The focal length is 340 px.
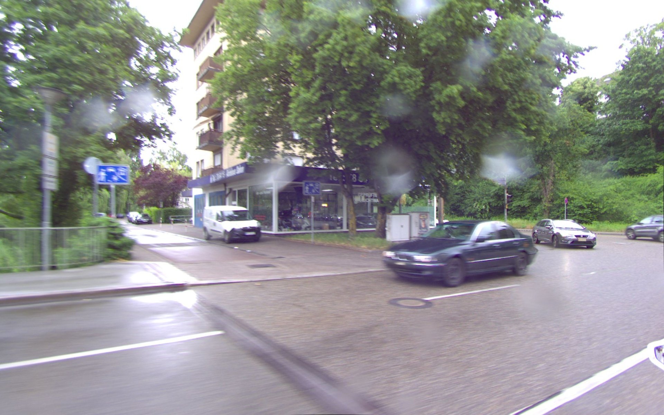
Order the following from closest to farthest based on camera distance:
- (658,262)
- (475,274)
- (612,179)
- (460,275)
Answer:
(460,275), (475,274), (658,262), (612,179)

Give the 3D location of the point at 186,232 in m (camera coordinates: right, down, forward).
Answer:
(-9.88, 1.42, 22.73)

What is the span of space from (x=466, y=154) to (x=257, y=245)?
12478 millimetres

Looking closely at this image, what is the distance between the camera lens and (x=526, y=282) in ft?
25.8

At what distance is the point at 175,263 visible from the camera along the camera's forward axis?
9.14 metres

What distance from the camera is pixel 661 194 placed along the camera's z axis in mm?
33826

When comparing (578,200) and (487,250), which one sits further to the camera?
(578,200)

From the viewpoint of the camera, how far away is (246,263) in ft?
31.4

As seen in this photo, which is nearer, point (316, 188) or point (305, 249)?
point (305, 249)

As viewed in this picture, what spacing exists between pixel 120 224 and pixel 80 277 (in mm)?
1901

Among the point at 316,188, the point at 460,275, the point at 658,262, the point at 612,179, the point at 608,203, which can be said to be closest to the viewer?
the point at 460,275

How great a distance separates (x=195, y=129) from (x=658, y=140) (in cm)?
5642

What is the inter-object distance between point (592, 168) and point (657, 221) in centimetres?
2905

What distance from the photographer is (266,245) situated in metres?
14.8

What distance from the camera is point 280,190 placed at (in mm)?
34268

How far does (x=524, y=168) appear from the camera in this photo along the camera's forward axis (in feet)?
126

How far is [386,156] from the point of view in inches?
565

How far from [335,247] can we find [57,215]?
15297 mm

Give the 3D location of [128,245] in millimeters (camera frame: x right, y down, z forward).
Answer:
(-6279, 1024, 10368)

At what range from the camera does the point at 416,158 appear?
14076 millimetres

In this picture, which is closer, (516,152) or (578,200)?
(578,200)

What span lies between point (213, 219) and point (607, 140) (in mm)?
55137

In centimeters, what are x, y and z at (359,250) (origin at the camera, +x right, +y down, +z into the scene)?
(95, 149, 1314)
